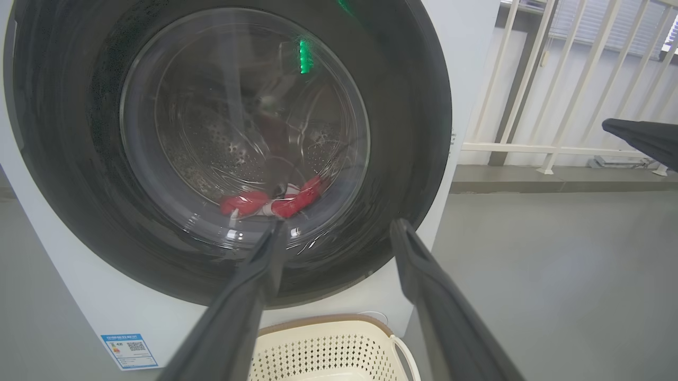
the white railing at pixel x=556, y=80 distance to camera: 129 cm
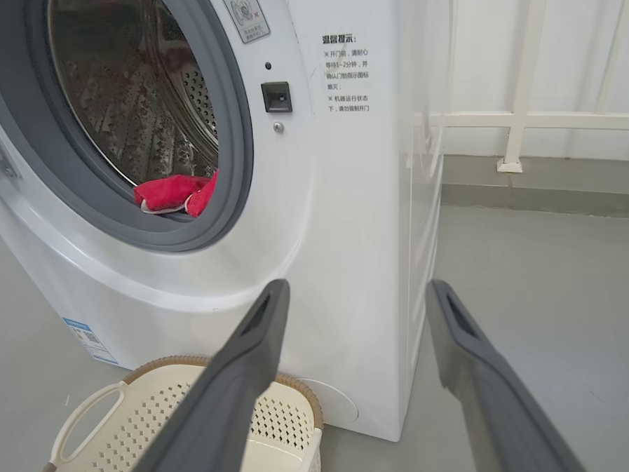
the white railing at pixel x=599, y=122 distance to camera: 93 cm
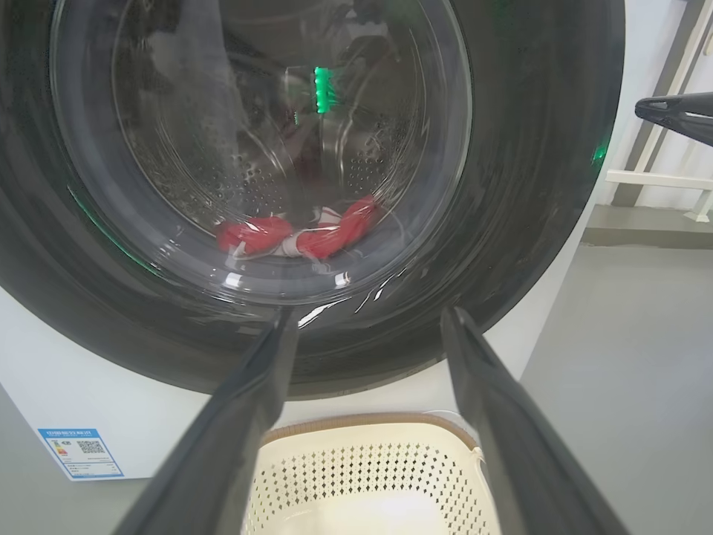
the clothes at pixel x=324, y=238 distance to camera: 40 cm
